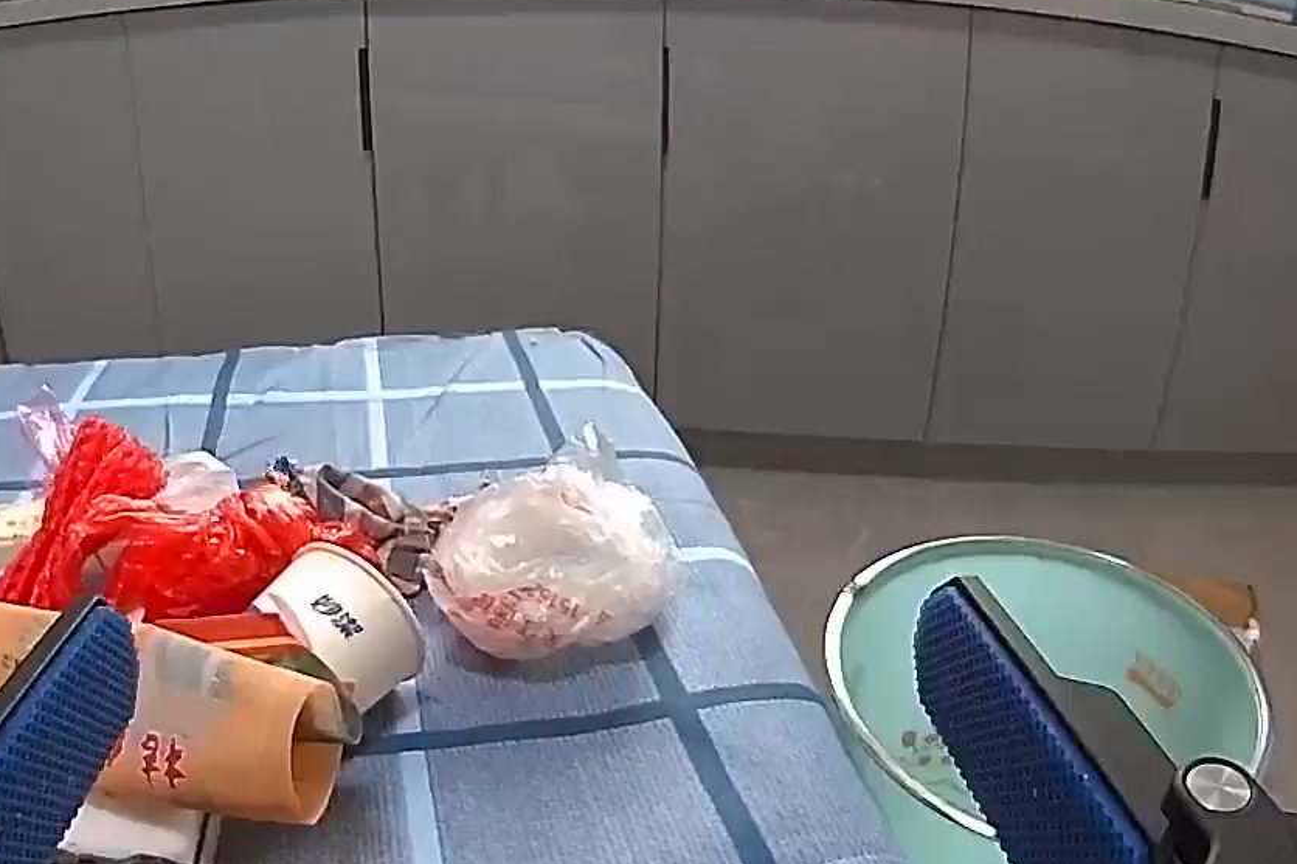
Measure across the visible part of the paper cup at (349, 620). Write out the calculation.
Real size ≈ 6.2 cm
Edge pixels: (290, 561), (407, 678)
Size in the image = √((407 - 290)² + (678 - 561)²) = 165 px
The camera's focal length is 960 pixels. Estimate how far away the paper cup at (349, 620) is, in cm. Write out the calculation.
Distance from the camera = focal length × real size / size in the image = 960 × 6.2 / 165 = 36.1 cm
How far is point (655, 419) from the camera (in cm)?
60.7
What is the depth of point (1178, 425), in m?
1.272
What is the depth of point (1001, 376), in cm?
131.4
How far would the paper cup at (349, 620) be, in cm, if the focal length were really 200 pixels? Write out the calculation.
Distance from the camera = focal length × real size / size in the image = 200 × 6.2 / 165 = 7.5 cm
